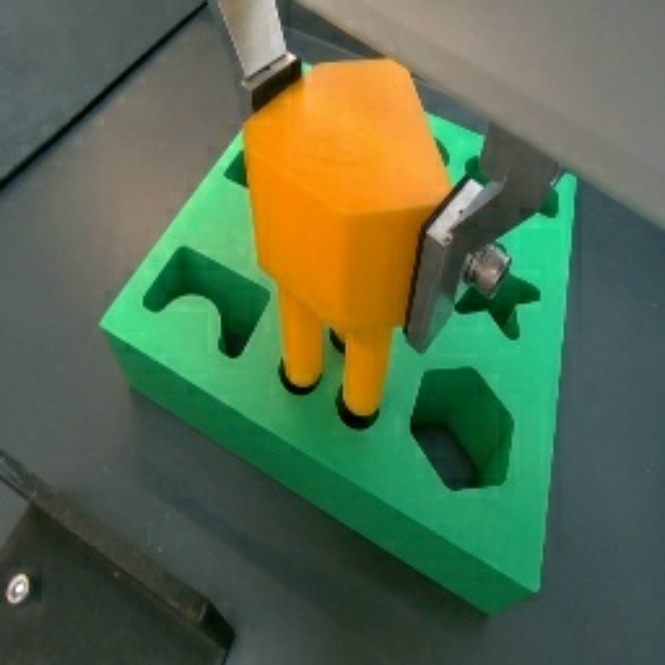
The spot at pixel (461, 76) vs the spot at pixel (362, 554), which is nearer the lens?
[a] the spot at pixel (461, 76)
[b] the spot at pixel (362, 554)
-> a
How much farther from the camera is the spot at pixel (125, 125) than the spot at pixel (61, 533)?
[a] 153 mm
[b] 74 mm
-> a
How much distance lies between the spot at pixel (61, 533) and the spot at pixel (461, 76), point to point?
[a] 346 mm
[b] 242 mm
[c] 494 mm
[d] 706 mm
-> b
